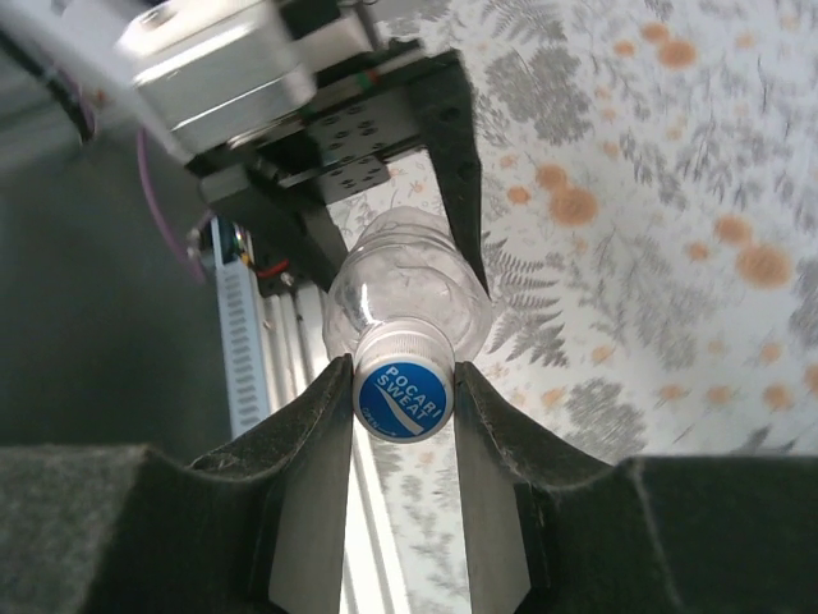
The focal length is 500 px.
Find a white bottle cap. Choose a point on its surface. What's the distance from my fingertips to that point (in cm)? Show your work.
Where the fingertips would meet: at (405, 369), depth ~ 14.9 cm
White bottle cap: at (404, 357), depth ~ 14.1 cm
Ahead = object depth - fingertip depth = 14.1 - 14.9 = -0.8 cm
Right of the fingertips ~ 0.0 cm
Down from the fingertips ~ -0.4 cm
Total distance = sqrt(ahead**2 + right**2 + down**2) = sqrt((-0.8)**2 + 0.0**2 + (-0.4)**2) = 0.9 cm
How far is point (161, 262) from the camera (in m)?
0.59
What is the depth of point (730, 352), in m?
0.42
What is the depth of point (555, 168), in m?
0.52
